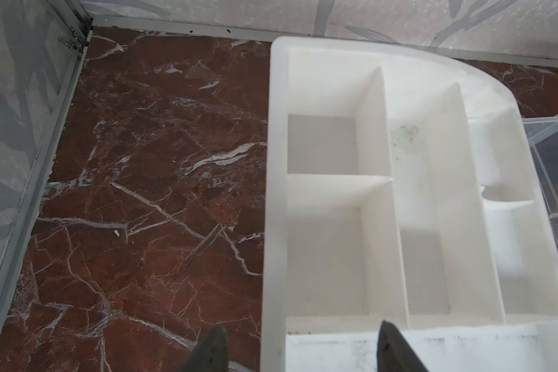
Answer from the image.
1. Left or right: which way must the jaws travel to line up with the white plastic drawer organizer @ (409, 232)?
Right
2. would 4 cm of forward travel leave the gripper short of the white plastic drawer organizer
(yes/no)
Yes
